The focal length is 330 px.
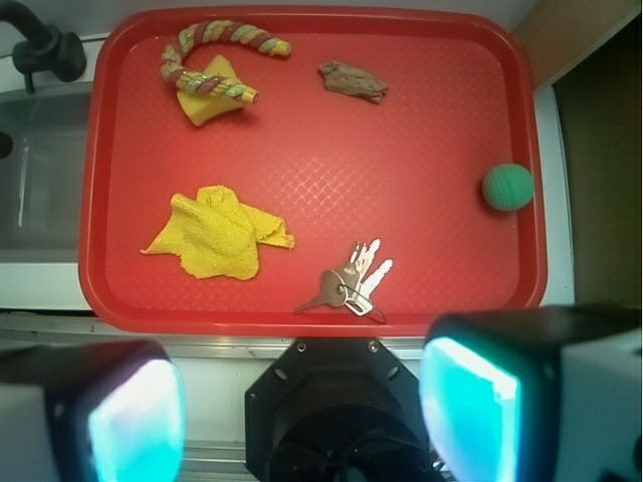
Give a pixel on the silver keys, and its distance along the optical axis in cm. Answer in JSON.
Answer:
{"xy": [351, 284], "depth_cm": 28.2}

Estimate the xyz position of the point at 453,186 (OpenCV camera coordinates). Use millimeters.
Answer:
(133, -53, 294)

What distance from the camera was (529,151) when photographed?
0.284 meters

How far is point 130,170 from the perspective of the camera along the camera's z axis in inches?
11.46

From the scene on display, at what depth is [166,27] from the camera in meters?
0.296

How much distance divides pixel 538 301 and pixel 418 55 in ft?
0.812

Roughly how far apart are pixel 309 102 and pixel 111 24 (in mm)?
212

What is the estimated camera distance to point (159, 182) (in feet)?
0.952

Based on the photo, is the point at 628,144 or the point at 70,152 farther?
the point at 70,152

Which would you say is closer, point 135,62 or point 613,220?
point 613,220

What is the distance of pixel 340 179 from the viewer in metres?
0.292

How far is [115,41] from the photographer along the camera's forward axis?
28.9 cm

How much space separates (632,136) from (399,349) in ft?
0.823

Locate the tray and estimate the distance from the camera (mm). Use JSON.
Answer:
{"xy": [421, 121], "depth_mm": 297}

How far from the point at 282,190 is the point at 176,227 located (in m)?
0.095

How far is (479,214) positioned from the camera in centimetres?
29.2

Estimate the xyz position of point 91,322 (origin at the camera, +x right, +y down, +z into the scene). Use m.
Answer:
(-0.189, 0.068, 0.284)

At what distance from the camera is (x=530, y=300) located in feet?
0.901
